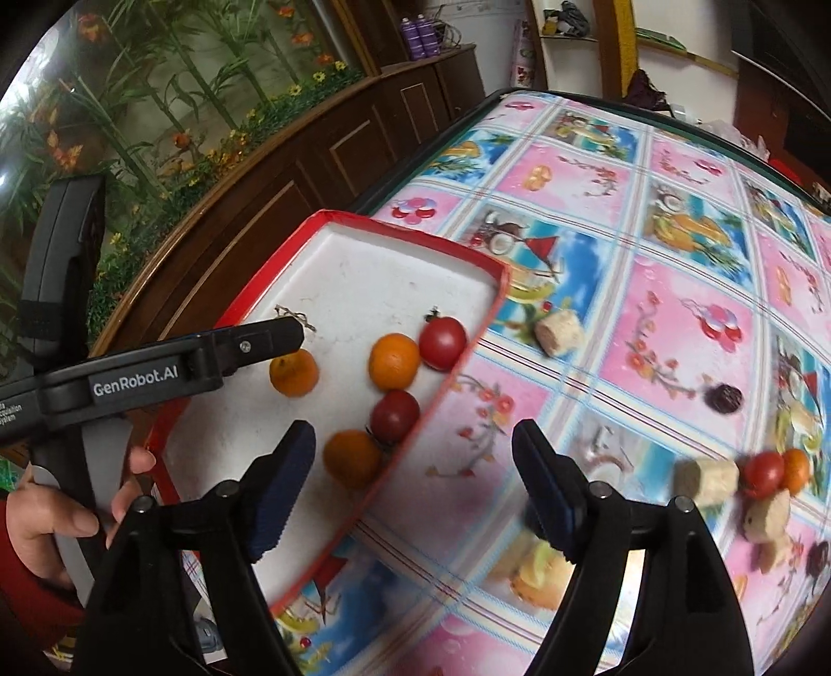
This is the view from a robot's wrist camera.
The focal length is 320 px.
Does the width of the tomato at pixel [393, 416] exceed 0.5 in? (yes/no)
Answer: yes
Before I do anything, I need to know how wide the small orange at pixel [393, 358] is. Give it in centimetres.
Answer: 2.8 cm
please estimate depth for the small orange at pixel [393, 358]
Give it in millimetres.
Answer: 181 mm
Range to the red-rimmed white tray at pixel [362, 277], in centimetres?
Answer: 26.1 cm
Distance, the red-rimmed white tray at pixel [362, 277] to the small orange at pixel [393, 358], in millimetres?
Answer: 106 mm
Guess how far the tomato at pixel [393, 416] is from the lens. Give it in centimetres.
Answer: 17.0 cm
